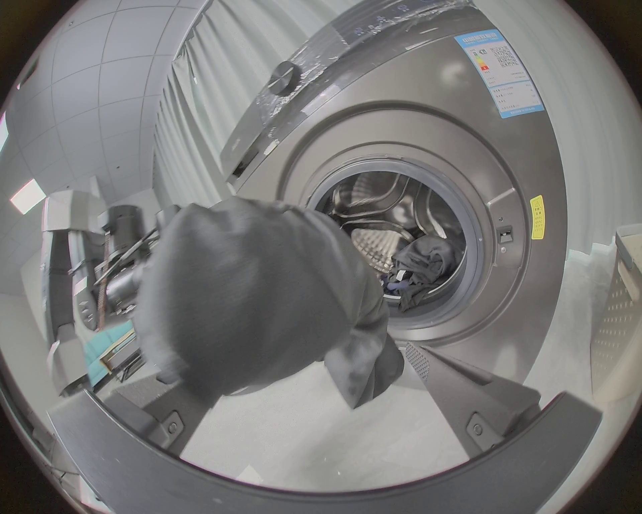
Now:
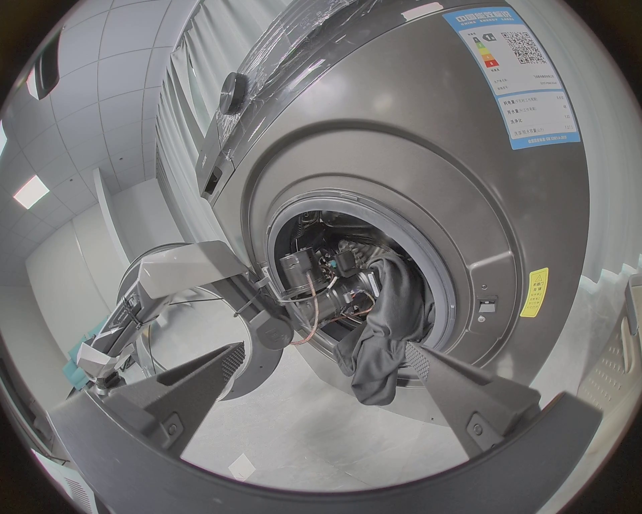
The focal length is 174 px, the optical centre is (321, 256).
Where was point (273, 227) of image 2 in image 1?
[314, 195]
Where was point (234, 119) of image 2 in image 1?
[285, 100]
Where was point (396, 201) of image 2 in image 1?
[429, 159]
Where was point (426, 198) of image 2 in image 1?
[451, 154]
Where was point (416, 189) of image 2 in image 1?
[443, 149]
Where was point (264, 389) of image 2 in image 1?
[279, 389]
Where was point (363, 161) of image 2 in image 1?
[403, 131]
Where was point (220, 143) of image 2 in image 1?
[263, 122]
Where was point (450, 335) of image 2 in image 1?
[481, 271]
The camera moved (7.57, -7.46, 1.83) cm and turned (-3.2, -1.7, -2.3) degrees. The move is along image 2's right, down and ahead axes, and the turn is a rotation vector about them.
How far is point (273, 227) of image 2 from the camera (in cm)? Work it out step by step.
In image 1: (314, 195)
Lens distortion: small
Without the rotation = (314, 195) rotated by (3.2, 1.7, 2.3) degrees = (322, 184)
Parallax in x = 322 - 273 = 49 px
Pixels from centre = 322 - 321 = 1 px
Depth = (focal length × move right - pixels from centre × move ahead) / parallax = (174 × 7.57 - 1 × 1.83) / 49 = (1317.18 - 1.83) / 49 = 1315.35 / 49 = 26.8 cm
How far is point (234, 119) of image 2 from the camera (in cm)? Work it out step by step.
In image 1: (285, 100)
Lens distortion: too large to triangulate
Depth by eye ≈ 18.5 cm
